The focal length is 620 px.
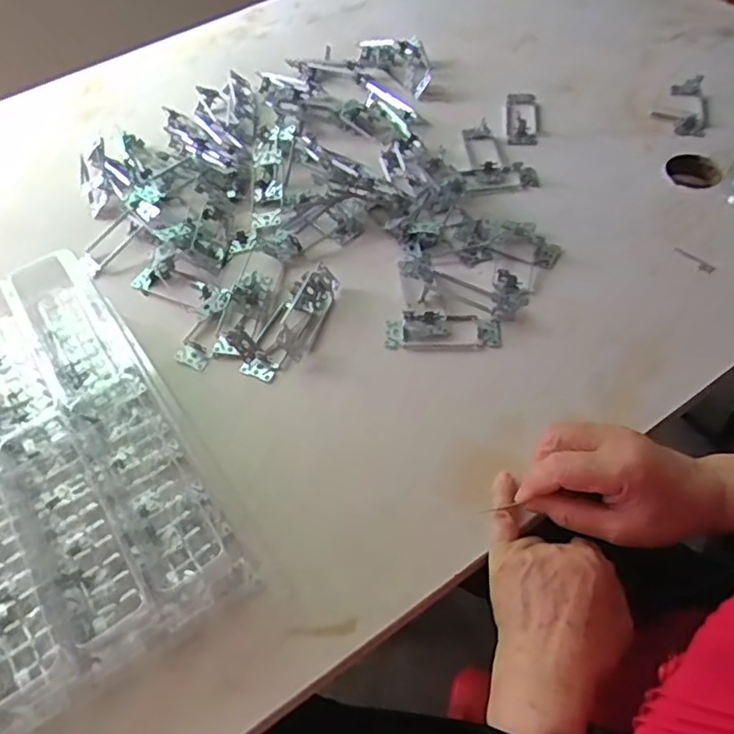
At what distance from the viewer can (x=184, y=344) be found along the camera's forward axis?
1.926 ft

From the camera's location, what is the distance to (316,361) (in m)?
0.569

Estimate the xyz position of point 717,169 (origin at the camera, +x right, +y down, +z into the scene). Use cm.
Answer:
(36.9, -20.7, 65.3)

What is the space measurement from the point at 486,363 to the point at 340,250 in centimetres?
20.1

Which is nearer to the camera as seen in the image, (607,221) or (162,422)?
(162,422)

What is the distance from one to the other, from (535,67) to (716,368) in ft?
1.810

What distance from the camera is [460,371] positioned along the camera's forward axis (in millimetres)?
548

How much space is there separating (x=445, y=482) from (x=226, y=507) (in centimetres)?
17.5

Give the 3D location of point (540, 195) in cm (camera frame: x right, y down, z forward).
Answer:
(18.7, -18.5, 67.0)

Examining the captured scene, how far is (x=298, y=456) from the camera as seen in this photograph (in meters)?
0.530

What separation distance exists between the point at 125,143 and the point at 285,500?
50.2 centimetres

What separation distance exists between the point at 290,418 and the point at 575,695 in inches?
11.84

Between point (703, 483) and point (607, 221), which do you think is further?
point (607, 221)

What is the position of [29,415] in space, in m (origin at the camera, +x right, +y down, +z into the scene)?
(-0.258, 0.037, 0.474)

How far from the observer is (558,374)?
21.15 inches

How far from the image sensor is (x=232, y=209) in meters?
0.680

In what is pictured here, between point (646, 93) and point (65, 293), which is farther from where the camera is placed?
point (646, 93)

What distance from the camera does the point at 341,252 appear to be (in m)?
0.640

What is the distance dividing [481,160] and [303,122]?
0.725 feet

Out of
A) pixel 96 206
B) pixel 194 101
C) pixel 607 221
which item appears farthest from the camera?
pixel 194 101

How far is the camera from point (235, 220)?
2.226 ft

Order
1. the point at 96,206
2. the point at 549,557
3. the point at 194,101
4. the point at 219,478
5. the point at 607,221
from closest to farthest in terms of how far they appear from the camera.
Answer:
the point at 549,557
the point at 219,478
the point at 607,221
the point at 96,206
the point at 194,101

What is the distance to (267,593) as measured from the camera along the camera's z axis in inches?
17.45
